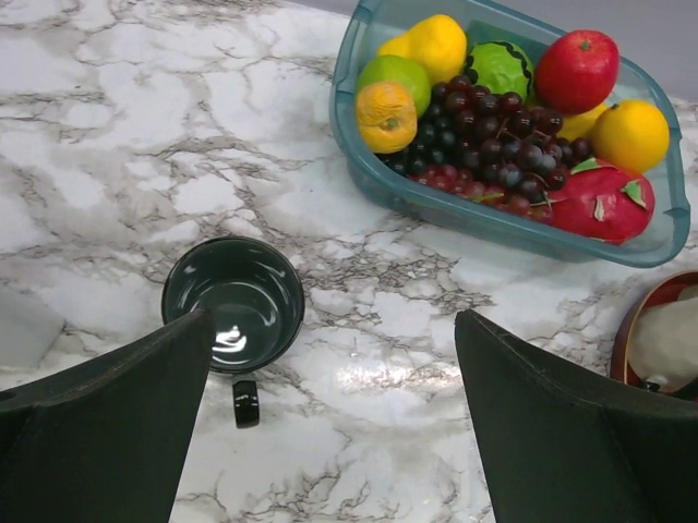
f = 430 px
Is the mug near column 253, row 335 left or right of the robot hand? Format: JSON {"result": "left"}
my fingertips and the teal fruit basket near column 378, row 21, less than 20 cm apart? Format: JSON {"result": false}
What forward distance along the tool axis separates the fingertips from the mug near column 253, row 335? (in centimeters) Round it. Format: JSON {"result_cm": 10}
